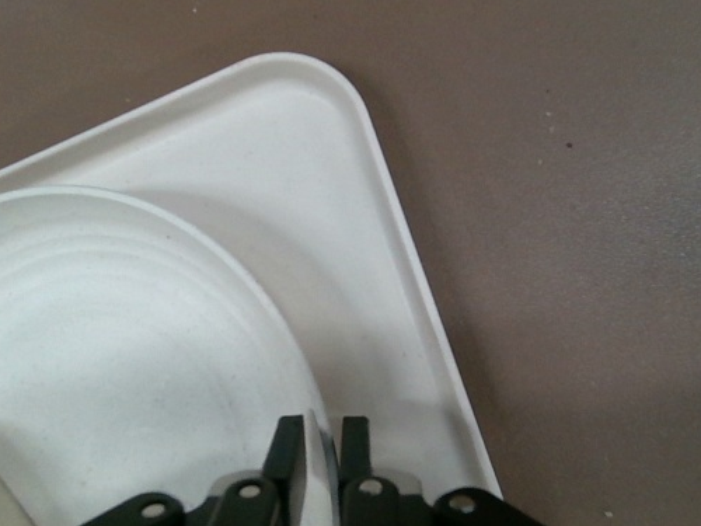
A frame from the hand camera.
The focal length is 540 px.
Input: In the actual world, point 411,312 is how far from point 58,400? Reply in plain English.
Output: Straight line: 0.130 m.
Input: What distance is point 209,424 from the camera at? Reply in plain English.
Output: It's 0.180 m away.
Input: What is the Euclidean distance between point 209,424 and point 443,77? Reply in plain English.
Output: ~0.138 m
